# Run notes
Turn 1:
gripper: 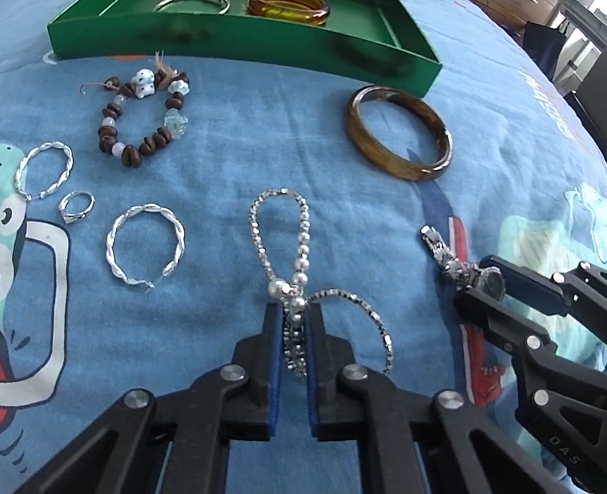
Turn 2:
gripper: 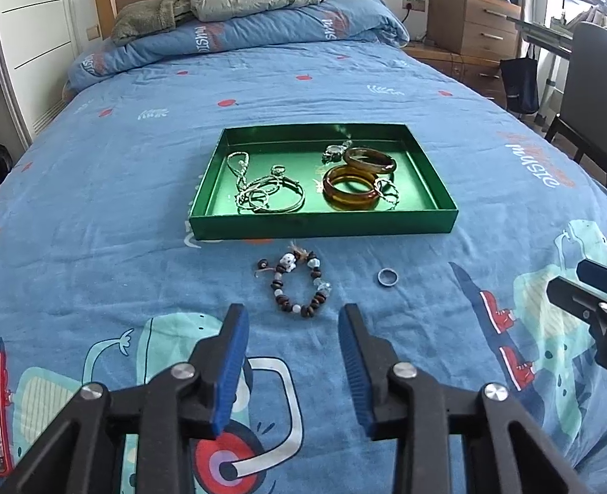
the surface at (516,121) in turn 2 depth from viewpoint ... 61.5 cm.
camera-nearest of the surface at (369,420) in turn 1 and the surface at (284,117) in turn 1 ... The surface at (369,420) in turn 1.
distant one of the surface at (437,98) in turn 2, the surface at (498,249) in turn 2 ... The surface at (437,98) in turn 2.
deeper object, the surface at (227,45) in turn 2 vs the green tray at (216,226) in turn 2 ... The surface at (227,45) in turn 2.
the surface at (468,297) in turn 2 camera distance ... 28.2 cm.
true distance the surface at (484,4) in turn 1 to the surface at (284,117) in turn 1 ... 174.0 cm.
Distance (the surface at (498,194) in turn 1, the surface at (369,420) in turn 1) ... 19.3 cm.
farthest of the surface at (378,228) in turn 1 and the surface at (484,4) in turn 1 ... The surface at (484,4) in turn 1.
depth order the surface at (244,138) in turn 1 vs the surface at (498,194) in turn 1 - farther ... The surface at (498,194) in turn 1.
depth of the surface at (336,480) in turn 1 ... 10.6 cm.
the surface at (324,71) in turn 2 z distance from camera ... 79.6 cm.
